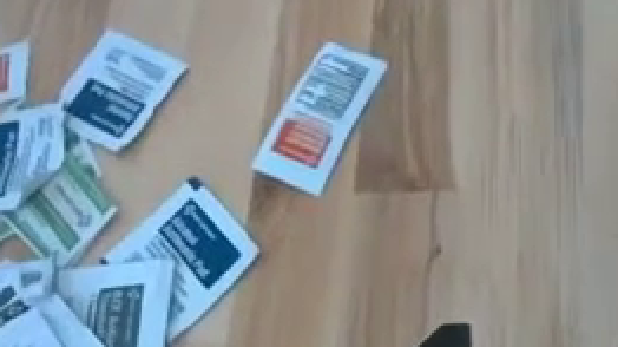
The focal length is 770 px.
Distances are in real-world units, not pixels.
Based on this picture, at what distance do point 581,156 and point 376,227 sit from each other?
0.265 ft

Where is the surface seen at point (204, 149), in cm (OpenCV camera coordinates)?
(-4.1, -0.9, 33.5)

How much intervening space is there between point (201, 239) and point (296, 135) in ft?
0.181

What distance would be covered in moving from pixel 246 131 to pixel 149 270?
0.068 metres

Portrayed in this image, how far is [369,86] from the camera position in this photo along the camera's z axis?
0.315m

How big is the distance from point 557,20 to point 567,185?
0.234 feet

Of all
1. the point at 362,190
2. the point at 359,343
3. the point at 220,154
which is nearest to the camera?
the point at 359,343

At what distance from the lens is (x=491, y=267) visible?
264mm

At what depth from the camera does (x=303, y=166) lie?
0.311 metres

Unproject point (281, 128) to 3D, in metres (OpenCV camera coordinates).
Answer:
(-0.009, -0.018, 0.322)

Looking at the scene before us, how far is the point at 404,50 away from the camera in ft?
1.038

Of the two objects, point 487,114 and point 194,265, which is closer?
point 487,114

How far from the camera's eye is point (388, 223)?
0.288 meters

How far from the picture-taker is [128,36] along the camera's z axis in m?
0.378

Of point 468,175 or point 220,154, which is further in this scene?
point 220,154

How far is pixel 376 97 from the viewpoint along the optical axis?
1.025 ft

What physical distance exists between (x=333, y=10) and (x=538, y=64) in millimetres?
95

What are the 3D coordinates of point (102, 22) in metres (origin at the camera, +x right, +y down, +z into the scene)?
(-0.092, -0.069, 0.388)

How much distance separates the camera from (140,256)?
323mm

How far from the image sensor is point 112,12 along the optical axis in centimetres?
38.8

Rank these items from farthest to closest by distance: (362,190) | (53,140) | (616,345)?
1. (53,140)
2. (362,190)
3. (616,345)

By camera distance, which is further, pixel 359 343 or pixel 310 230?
pixel 310 230

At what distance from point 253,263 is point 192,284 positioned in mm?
25
